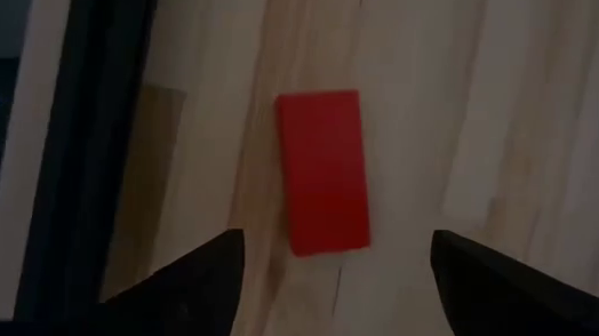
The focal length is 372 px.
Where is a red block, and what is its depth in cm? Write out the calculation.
Pixel: (324, 170)
Edges: (316, 93), (330, 251)
Span in the image = sqrt((330 - 316)^2 + (251 - 93)^2) = 159 px
Real span: about 5.8 cm
Depth = focal length * real span / span in the image = 372 * 5.8 / 159 = 13.6 cm
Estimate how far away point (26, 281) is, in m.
0.123
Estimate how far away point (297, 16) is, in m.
0.145
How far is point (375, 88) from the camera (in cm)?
15.2
